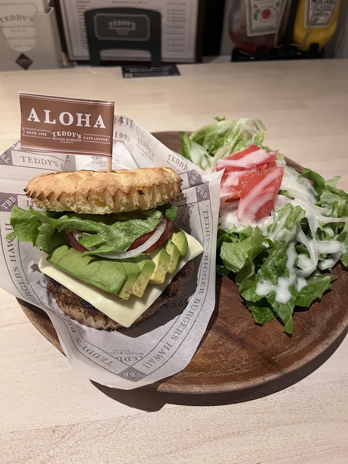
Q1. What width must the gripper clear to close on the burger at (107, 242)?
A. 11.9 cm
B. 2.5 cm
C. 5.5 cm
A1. A.

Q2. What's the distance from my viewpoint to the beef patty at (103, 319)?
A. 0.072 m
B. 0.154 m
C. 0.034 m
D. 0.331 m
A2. D.

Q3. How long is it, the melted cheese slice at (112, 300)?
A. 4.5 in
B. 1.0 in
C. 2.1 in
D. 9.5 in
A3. A.

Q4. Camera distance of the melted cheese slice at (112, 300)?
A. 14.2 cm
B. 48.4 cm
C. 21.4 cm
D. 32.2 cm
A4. D.

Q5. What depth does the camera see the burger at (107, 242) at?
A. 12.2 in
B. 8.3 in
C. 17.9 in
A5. A.

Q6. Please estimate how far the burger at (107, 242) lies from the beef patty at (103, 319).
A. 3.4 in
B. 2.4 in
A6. B.

